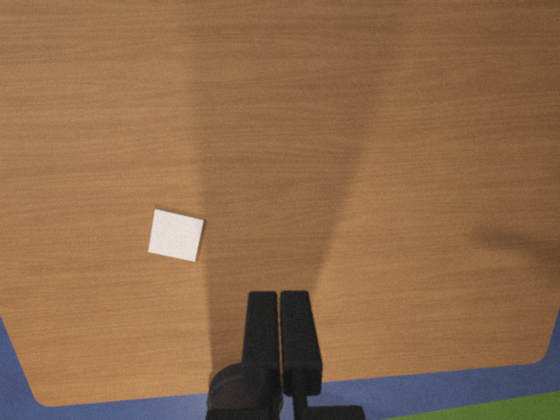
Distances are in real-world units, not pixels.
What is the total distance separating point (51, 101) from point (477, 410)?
187.2cm

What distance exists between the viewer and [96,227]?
11.85 inches

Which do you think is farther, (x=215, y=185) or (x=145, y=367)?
(x=145, y=367)

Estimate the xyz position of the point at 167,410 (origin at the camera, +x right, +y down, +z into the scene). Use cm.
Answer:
(-13.9, 24.9, 38.4)

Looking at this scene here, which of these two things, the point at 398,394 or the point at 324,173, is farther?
the point at 398,394

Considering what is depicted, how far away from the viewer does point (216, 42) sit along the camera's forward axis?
0.838 feet

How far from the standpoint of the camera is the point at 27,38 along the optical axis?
247 mm

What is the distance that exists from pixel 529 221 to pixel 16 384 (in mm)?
599

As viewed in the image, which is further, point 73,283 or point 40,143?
point 73,283

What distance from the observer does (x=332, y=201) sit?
0.307 m

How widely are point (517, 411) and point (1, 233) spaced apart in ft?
6.513

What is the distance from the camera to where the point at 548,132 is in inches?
11.71

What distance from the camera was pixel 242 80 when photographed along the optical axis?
10.47 inches

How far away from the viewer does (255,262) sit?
324 millimetres

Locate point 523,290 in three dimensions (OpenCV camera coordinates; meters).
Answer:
(0.280, 0.093, 0.357)

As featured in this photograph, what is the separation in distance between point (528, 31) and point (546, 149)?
0.111 m

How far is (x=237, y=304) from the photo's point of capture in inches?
13.34
